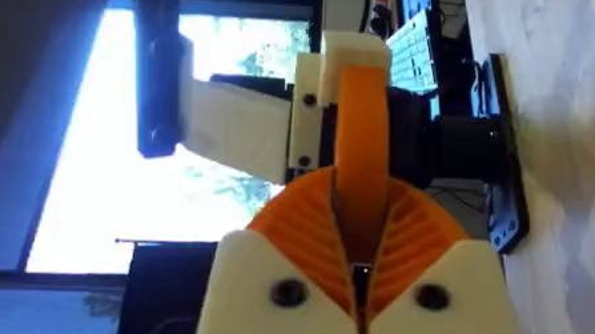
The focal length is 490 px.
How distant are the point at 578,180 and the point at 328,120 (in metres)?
0.18

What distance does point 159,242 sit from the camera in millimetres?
2104

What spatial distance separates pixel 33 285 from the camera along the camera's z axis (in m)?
2.39

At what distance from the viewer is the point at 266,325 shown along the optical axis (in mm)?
107

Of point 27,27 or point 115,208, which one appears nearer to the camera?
point 115,208

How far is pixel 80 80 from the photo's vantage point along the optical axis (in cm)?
291.5

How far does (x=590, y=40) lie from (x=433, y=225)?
25.1 cm

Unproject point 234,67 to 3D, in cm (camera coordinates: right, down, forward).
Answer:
(-38.3, -62.7, 311.8)

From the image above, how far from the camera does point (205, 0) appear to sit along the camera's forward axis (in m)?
3.28

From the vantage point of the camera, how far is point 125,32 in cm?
316.3

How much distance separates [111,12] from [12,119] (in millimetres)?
899

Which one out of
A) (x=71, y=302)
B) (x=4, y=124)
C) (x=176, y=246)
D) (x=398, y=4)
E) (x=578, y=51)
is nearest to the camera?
(x=578, y=51)

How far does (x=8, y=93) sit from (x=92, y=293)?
1.28 metres

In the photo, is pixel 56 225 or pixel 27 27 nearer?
pixel 56 225

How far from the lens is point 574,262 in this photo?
0.32 meters

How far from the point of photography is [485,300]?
11.0cm

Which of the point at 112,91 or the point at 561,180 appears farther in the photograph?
the point at 112,91

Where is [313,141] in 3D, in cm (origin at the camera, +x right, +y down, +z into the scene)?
(1.0, -1.6, 30.3)

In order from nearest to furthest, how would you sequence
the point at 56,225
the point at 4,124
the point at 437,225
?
the point at 437,225 → the point at 56,225 → the point at 4,124

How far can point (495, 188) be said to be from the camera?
44.9 centimetres

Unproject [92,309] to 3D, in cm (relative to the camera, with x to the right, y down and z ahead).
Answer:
(-91.3, 64.3, 232.0)

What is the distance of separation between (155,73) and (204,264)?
1.73 meters

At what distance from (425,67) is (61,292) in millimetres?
2151
